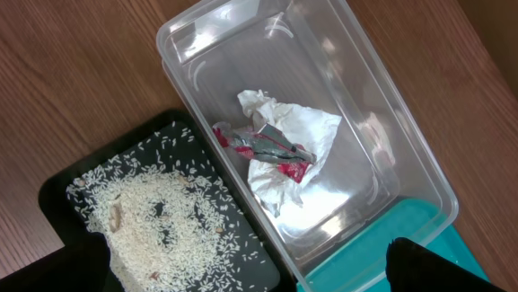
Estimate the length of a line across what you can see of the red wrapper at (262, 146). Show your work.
Real size ~ 3.8 cm
Endpoints: (256, 159), (272, 126)
Apparent size = sqrt((272 - 256)**2 + (159 - 126)**2) = 37 px
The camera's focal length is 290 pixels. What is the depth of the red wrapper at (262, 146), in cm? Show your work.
Distance from the camera = focal length * real size / apparent size = 290 * 3.8 / 37 = 29.8 cm
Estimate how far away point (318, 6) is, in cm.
32.7
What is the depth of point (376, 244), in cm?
39.7
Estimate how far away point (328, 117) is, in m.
0.36
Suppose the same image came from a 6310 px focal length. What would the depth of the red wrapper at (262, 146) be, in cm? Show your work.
Distance from the camera = focal length * real size / apparent size = 6310 * 3.8 / 37 = 648.1 cm
